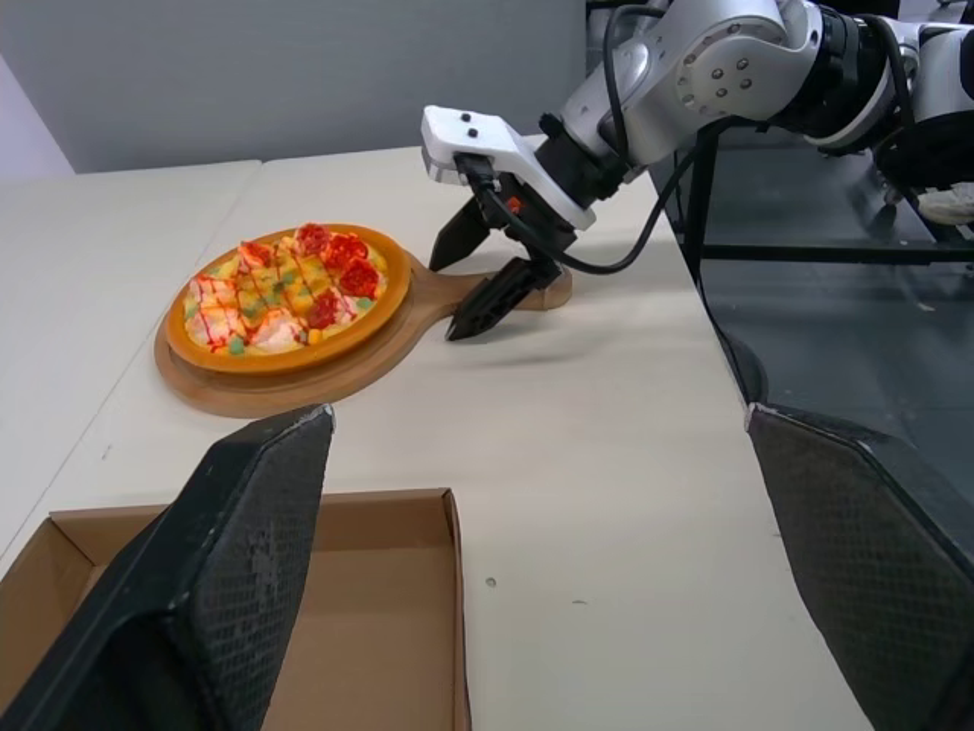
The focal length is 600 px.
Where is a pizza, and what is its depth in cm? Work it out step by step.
Location: (289, 293)
Opposite edges: (184, 321), (386, 262)
Size in pixels = √((386 − 184)² + (321 − 262)²) = 210 px
Actual size ≈ 14.3 cm
Distance from the camera = focal length × actual size ÷ size in pixels = 600 × 14.3 ÷ 210 = 40.9 cm
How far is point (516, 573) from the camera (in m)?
0.27
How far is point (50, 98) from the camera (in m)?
0.72
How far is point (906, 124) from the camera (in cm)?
30.5
